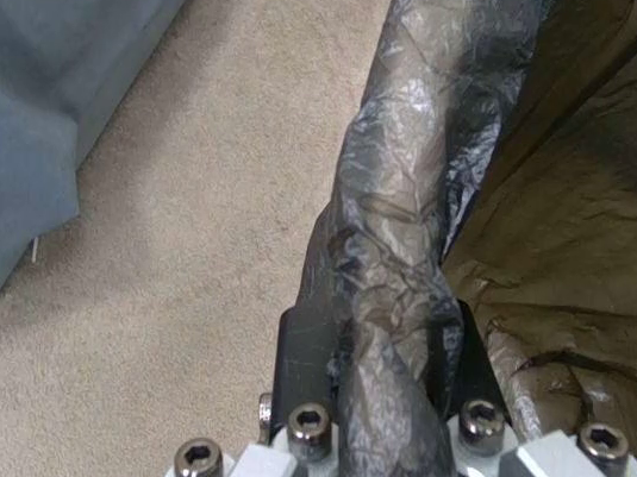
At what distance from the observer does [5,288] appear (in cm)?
59.2

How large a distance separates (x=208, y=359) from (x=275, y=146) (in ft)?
0.749

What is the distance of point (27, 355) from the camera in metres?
0.560

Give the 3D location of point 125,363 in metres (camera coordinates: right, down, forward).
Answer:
(-0.187, 0.091, 0.562)

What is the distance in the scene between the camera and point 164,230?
63.9cm

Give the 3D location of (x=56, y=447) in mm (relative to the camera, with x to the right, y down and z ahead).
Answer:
(-235, 141, 519)

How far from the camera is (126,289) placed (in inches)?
23.69

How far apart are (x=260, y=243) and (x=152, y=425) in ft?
0.612

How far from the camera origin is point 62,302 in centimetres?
58.9

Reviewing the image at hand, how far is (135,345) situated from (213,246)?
0.380 feet

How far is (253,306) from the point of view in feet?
1.979

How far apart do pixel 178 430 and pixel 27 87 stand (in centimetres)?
25.5

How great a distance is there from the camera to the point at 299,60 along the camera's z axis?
0.787 m

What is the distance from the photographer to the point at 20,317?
57.8 centimetres

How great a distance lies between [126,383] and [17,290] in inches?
5.71

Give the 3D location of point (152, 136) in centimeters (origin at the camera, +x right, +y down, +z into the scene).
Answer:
(-20.0, -9.3, 70.2)

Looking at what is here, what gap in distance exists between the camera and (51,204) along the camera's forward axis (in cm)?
44.1
